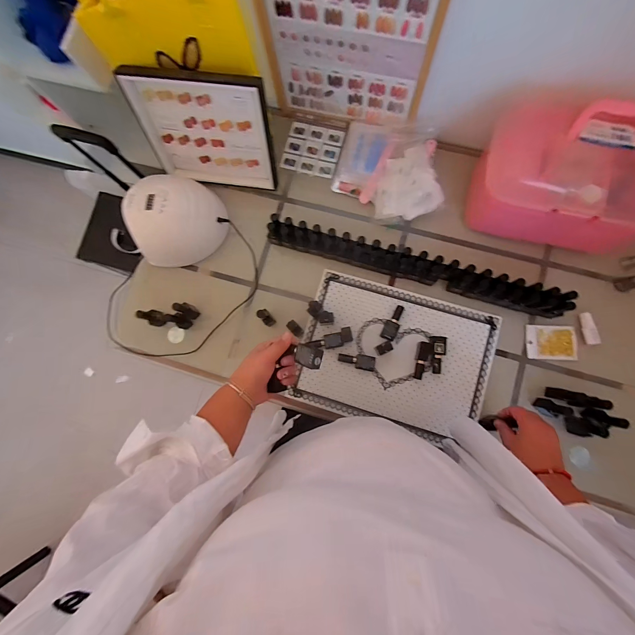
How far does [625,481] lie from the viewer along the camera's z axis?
60.7 centimetres

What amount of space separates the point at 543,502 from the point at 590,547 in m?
0.060

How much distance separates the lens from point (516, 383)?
2.052 ft

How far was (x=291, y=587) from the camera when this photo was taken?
0.171m

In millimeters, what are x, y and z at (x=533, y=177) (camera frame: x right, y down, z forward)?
(384, -249, 539)

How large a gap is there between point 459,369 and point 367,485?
1.475 feet

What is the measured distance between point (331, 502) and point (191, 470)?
0.226m

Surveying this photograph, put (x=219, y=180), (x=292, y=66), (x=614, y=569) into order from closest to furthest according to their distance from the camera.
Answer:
(x=614, y=569), (x=292, y=66), (x=219, y=180)

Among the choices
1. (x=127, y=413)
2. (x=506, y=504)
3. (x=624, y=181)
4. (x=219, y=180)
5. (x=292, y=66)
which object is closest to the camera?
(x=506, y=504)

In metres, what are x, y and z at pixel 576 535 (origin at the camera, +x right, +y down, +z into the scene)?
(0.219, 0.185, 0.257)

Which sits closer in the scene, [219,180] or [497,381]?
[497,381]

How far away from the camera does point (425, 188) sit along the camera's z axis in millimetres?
667

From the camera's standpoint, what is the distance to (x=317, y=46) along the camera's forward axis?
57.9 cm

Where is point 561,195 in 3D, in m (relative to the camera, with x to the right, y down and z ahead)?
(0.413, -0.206, 0.512)

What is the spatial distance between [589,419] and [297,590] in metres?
0.684

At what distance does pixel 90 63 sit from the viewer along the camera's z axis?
56.1 centimetres

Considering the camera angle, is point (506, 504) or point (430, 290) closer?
point (506, 504)

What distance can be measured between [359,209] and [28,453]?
161.5 centimetres

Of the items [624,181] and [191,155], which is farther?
[191,155]

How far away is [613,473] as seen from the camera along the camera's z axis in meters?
0.619

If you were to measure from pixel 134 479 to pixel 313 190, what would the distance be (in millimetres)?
652

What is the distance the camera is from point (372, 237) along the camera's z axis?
0.620 m

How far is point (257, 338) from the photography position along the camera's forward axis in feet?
2.244
